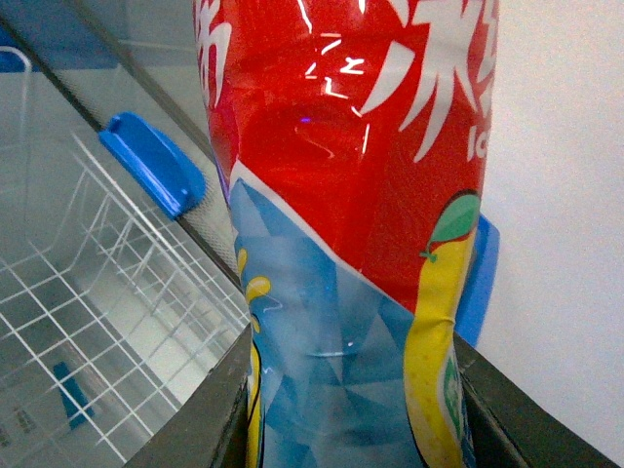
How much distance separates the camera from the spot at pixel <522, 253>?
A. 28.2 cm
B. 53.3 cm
B
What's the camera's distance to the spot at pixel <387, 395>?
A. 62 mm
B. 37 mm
A
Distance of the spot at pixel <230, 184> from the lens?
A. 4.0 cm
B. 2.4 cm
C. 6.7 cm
C
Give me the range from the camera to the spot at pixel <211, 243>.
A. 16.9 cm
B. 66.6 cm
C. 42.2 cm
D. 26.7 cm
D
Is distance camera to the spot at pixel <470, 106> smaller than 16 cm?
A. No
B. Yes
B
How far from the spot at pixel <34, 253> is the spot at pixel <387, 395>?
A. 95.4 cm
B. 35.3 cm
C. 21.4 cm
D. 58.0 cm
D
